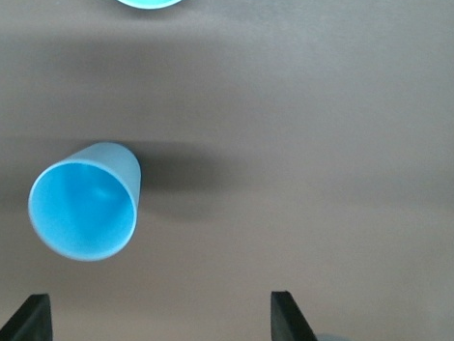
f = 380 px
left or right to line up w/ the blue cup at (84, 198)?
Left.
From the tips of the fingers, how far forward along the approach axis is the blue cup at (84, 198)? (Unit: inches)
6.6 inches.
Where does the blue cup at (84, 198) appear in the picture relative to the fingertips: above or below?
Above.
